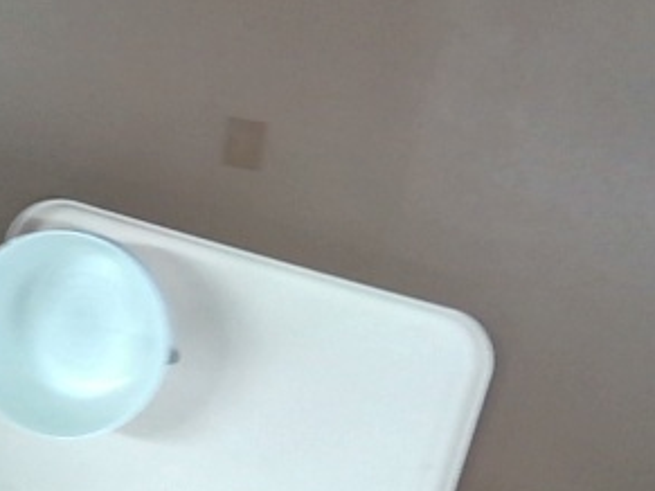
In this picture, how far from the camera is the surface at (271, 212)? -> About 54.0 centimeters
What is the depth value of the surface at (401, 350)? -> About 54.8 centimeters
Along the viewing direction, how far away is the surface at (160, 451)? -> About 55.4 centimeters
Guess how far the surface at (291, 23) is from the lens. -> About 52.8 centimeters
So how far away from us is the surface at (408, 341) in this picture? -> About 54.7 centimeters
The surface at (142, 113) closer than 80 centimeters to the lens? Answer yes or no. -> Yes
